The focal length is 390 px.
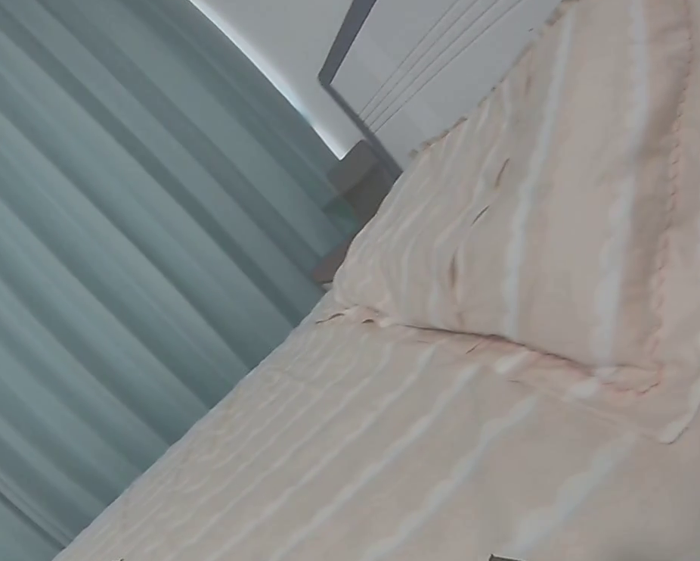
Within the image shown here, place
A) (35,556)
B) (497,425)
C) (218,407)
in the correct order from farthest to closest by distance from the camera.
(35,556)
(218,407)
(497,425)

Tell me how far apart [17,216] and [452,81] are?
1.33 meters

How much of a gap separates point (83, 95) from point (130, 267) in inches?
24.73

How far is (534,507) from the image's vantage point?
7.27 inches

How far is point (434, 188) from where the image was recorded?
58.1cm

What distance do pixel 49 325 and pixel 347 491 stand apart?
127.2 cm

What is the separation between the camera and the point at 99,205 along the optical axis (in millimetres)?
1143

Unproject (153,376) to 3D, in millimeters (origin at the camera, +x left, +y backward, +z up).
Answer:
(662, -1183, -304)

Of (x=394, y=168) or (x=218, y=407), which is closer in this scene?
(x=218, y=407)

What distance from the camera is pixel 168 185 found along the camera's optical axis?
1.23m

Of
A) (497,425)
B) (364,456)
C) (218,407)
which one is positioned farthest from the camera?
(218,407)

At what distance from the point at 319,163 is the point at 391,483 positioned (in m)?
1.27

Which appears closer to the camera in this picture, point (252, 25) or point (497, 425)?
point (497, 425)

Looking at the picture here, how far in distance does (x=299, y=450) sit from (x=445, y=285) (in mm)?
248

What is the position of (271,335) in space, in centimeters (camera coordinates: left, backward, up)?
(26.9, -131.6, -18.4)

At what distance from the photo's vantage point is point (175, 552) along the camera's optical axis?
1.299 ft

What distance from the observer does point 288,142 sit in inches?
54.16

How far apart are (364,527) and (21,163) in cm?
149.2

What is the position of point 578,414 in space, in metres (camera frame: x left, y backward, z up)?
(-0.147, -0.222, -0.077)

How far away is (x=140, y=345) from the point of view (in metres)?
1.18

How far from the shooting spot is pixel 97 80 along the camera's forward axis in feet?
3.74

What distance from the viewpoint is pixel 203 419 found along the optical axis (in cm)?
89.6

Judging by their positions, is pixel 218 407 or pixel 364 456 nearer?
pixel 364 456
